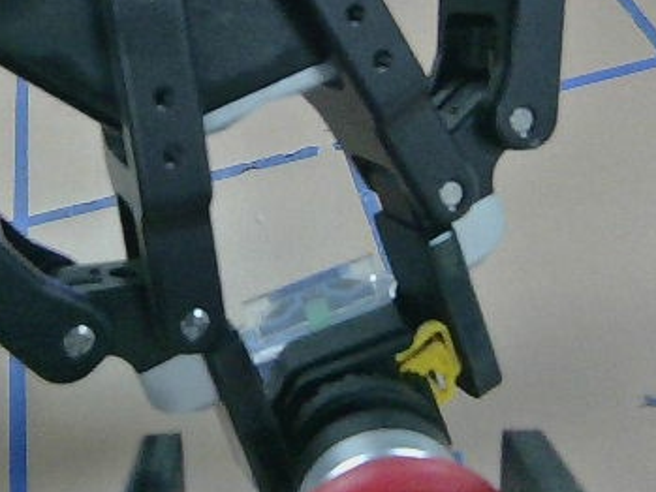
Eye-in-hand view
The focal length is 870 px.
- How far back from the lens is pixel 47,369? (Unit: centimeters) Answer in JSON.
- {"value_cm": 16.2}
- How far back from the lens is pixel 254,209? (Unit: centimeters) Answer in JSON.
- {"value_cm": 58.6}
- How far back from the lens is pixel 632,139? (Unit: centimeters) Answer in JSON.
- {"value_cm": 59.1}
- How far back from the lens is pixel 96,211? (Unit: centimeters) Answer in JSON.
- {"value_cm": 59.6}
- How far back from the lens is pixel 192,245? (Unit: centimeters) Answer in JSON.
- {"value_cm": 16.1}
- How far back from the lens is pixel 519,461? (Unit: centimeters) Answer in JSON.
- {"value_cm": 14.9}
